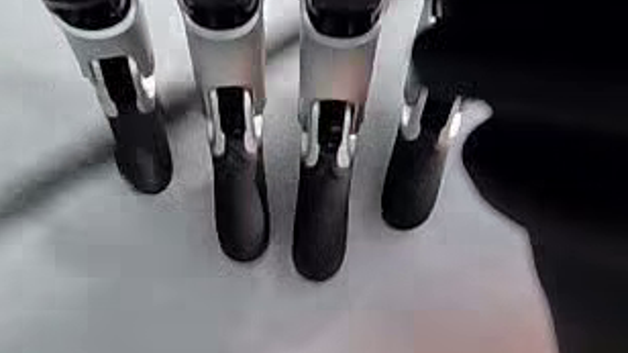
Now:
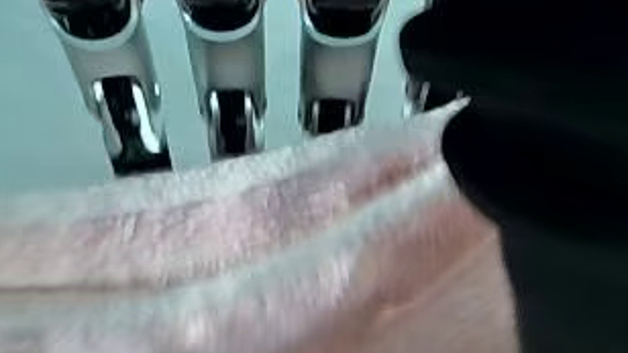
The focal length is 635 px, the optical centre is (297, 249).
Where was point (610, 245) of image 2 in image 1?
on the gripper
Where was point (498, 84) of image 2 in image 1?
on the gripper
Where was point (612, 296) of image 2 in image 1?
on the gripper
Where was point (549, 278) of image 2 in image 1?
on the gripper
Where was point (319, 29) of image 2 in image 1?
on the gripper
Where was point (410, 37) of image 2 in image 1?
on the gripper
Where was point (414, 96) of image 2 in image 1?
on the gripper
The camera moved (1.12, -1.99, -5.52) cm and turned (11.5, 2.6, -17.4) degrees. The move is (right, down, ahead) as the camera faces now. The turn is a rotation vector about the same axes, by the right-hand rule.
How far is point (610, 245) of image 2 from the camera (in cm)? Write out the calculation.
In image 1: it moves with the camera, so can't triangulate
Estimated depth ~ 5.6 cm
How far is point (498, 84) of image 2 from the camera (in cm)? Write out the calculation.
In image 1: it moves with the camera, so can't triangulate
Estimated depth ~ 5.8 cm
